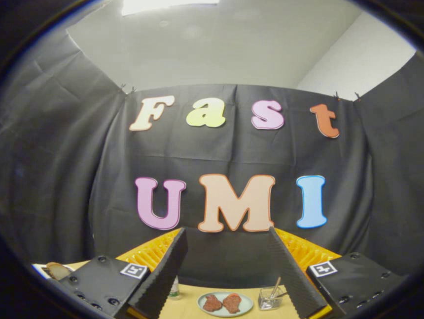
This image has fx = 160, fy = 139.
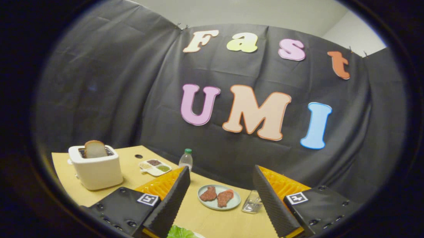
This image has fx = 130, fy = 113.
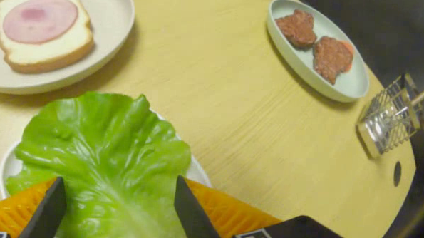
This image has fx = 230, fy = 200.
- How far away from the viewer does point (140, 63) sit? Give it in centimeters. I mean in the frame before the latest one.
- about 80 cm
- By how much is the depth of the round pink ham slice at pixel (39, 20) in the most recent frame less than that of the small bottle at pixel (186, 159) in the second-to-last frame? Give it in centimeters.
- 37 cm
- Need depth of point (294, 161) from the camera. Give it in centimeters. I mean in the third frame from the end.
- about 65 cm
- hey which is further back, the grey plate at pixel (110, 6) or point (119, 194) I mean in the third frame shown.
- the grey plate at pixel (110, 6)
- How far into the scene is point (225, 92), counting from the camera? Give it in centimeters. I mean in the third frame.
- about 23 cm
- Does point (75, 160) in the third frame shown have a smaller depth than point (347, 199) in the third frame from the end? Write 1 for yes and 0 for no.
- 1
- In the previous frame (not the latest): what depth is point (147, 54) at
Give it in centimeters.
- about 80 cm
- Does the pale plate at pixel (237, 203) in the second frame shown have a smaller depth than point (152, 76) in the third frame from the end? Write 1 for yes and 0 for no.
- 1
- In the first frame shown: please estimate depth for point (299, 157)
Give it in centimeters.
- about 65 cm
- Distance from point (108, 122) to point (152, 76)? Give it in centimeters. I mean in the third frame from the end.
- about 139 cm
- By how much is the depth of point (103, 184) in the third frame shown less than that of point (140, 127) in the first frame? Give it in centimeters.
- 72 cm
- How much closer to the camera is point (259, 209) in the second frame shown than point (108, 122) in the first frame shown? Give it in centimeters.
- 51 cm
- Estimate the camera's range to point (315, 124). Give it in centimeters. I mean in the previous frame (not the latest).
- about 46 cm
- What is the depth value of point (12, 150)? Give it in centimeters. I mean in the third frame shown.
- about 12 cm
